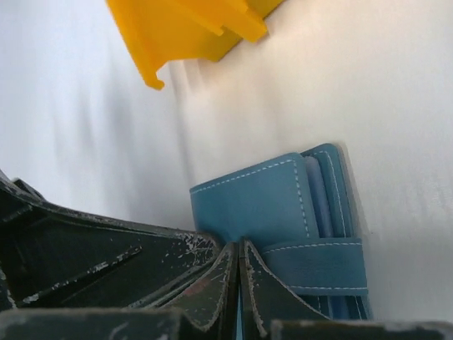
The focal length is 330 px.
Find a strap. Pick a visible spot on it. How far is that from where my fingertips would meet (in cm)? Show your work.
Where the fingertips would meet: at (242, 247), depth ≈ 14.9 cm
Strap: at (323, 266), depth ≈ 12.4 cm
Ahead = object depth − fingertip depth = 12.4 − 14.9 = -2.5 cm
Right of the fingertips ≈ 3.1 cm
Down from the fingertips ≈ 0.4 cm
Straight-line distance = √(ahead² + right² + down²) = √((-2.5)² + 3.1² + 0.4²) = 4.0 cm
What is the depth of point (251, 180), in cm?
14.0
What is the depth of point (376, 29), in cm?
12.3
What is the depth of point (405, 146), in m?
0.117
